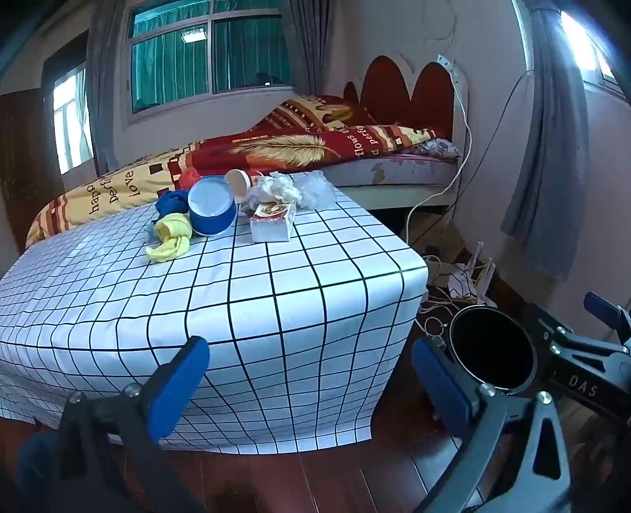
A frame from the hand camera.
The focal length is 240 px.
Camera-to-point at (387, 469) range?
It's roughly 0.385m from the lens.
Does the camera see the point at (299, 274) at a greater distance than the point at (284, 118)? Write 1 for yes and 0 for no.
0
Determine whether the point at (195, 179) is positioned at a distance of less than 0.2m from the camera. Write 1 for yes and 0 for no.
0
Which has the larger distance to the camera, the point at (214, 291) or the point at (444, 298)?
The point at (444, 298), it's more distant.
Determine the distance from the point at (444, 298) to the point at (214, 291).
0.861m
